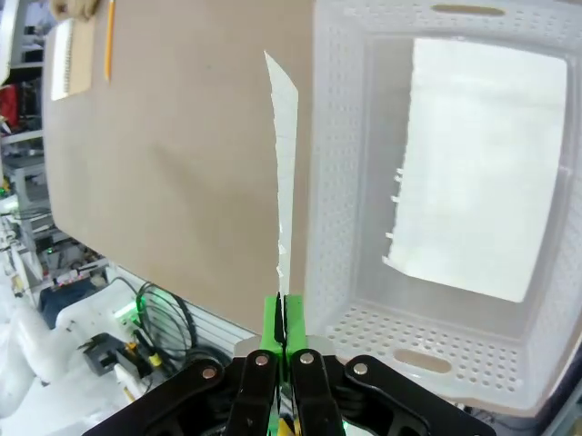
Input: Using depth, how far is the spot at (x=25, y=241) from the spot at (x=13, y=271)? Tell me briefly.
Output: ~30.8 centimeters
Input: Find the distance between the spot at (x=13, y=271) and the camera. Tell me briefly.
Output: Roughly 201.7 centimeters from the viewpoint.
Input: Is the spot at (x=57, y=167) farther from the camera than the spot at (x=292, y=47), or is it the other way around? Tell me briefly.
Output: I think the spot at (x=57, y=167).
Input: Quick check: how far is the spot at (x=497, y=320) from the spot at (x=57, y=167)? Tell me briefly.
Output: About 98.0 centimeters apart.
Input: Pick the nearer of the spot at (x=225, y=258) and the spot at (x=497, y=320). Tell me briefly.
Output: That would be the spot at (x=497, y=320).
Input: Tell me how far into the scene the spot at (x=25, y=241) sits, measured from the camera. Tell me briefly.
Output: Roughly 203.5 centimeters.
